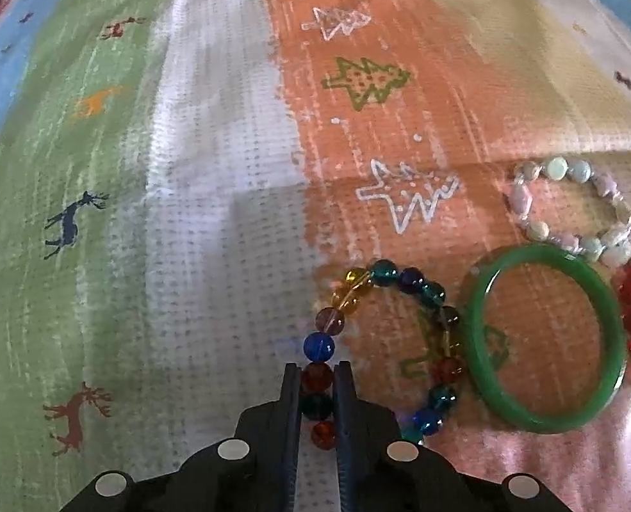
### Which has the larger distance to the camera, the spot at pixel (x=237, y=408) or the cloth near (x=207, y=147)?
The cloth near (x=207, y=147).

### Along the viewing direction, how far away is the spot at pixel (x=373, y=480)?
2.7 inches.

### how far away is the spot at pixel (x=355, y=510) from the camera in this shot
2.5 inches.

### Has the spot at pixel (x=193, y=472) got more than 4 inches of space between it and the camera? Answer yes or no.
No.

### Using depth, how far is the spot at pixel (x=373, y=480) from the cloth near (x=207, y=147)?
5.6 inches.

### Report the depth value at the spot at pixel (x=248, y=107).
6.8 inches.

